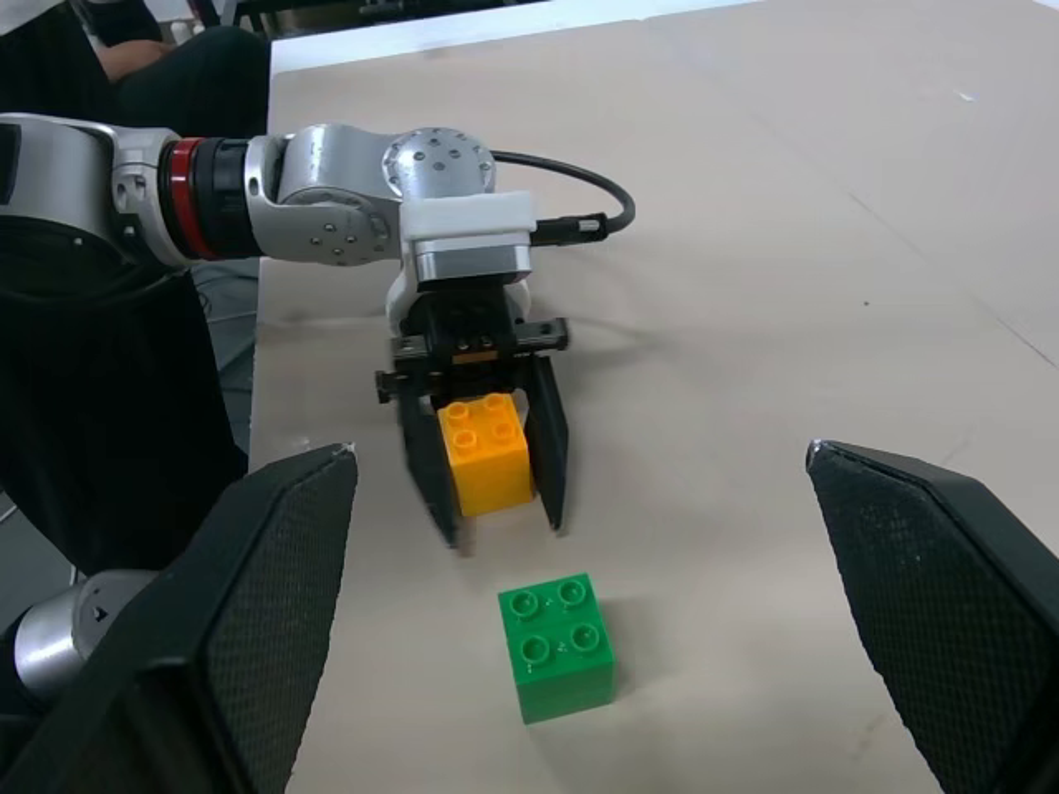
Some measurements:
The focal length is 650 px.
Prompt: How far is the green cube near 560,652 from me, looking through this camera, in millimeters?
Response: Maybe 190 millimeters.

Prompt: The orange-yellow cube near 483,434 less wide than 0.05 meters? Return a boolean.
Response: True

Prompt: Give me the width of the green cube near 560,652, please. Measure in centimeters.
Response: The green cube near 560,652: about 2.9 centimeters.

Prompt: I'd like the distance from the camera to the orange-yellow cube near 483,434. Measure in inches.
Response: It's about 10.0 inches away.

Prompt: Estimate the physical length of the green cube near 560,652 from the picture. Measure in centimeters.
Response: 4.3 centimeters, roughly.

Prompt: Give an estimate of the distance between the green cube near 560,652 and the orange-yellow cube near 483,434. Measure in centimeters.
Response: roughly 9.2 centimeters

